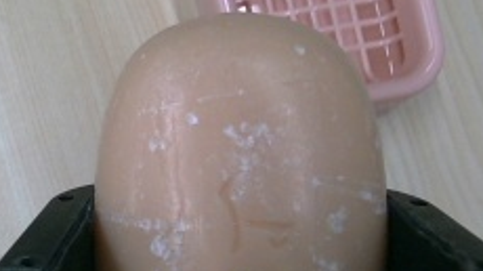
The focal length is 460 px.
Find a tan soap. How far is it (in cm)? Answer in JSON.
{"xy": [242, 179], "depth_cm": 7.1}
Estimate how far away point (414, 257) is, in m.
0.077
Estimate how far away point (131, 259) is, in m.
0.075
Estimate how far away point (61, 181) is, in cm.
19.4
